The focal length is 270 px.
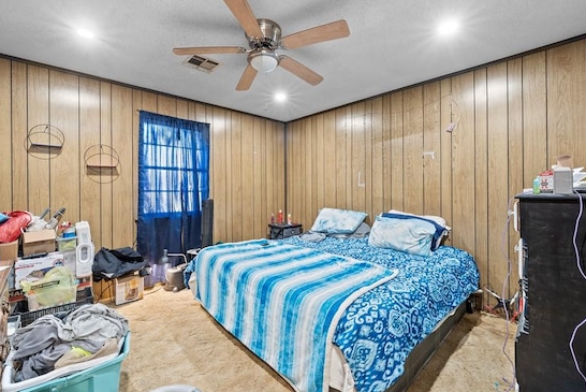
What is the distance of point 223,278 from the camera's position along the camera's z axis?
2.29 metres

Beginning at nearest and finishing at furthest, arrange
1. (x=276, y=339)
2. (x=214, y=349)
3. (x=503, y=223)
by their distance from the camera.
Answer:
1. (x=276, y=339)
2. (x=214, y=349)
3. (x=503, y=223)

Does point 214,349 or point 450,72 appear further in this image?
point 450,72

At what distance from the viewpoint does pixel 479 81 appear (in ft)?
9.21

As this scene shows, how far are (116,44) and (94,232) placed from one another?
2.03 metres

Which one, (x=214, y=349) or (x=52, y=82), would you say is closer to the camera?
(x=214, y=349)

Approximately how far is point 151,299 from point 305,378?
229cm

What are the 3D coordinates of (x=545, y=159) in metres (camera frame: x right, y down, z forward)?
(2.28, -0.33, 2.46)

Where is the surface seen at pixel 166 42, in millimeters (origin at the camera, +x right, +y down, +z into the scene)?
(-1114, -1355, 2319)

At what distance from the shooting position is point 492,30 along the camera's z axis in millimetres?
2175

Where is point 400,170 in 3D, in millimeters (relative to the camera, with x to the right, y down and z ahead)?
(1376, -334, 3449)

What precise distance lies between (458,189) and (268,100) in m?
2.64

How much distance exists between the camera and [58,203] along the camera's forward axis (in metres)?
2.82

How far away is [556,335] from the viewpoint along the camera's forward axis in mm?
1228

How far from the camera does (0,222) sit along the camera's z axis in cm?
228

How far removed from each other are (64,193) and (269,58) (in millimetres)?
2636

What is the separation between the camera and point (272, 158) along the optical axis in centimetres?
479

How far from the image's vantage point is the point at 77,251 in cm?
262

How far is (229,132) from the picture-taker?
418 centimetres

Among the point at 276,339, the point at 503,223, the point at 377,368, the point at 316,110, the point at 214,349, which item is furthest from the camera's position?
the point at 316,110

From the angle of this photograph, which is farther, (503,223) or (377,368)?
(503,223)

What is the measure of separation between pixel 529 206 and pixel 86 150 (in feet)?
12.8

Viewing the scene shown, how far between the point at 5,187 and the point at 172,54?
2.05 m
